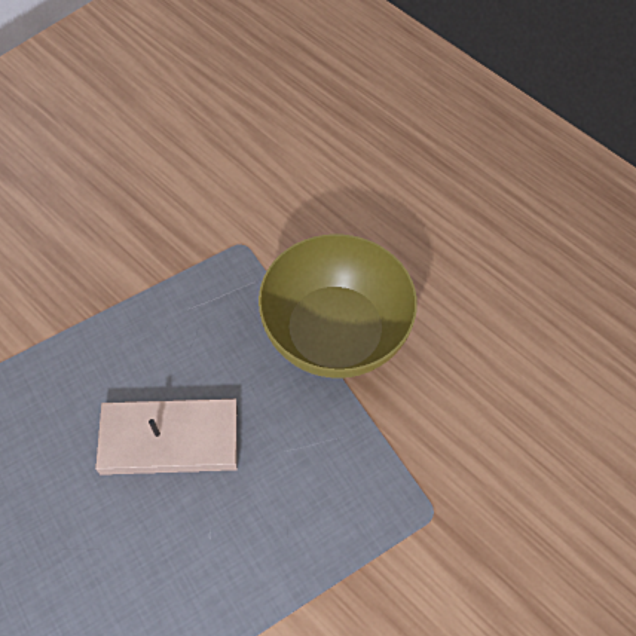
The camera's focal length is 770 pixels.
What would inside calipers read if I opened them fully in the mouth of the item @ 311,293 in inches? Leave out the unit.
4.3
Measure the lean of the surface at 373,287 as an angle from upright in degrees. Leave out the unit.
41
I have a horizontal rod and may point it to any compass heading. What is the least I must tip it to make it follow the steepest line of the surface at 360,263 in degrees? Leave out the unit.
62
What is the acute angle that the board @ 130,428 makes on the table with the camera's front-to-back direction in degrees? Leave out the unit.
85
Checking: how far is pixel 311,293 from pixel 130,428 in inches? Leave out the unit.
6.7
